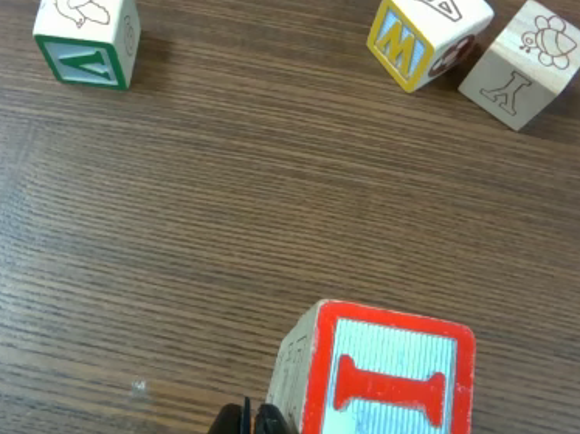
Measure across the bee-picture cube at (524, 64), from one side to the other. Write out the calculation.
True size ~ 3.0 cm
Edge pixels: (493, 40), (561, 92)
Apparent size = sqrt((561 - 493)**2 + (92 - 40)**2) = 86 px
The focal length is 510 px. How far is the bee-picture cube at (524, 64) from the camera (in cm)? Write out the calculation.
Depth = focal length * true size / apparent size = 510 * 3.0 / 86 = 17.8 cm
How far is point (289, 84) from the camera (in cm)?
21.0
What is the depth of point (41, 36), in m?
0.179
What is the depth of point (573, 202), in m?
0.201
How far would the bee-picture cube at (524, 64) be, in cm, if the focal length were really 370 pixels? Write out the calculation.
Depth = focal length * true size / apparent size = 370 * 3.0 / 86 = 12.9 cm
